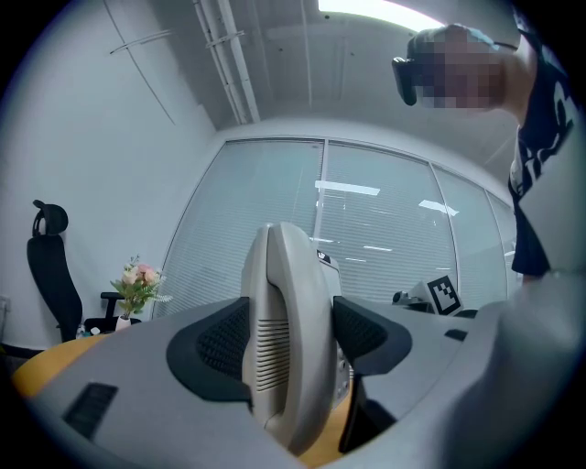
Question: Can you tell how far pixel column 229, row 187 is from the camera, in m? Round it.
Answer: I'd say 1.08 m.

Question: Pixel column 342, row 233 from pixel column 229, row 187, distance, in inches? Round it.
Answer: My estimate is 38 in.

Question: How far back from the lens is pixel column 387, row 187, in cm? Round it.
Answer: Maybe 95 cm.

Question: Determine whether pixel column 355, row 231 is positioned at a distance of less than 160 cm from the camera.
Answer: yep

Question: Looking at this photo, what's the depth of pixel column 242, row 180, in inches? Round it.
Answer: Roughly 43 in from the viewpoint.

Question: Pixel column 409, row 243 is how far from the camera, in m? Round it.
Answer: Somewhere near 0.78 m.

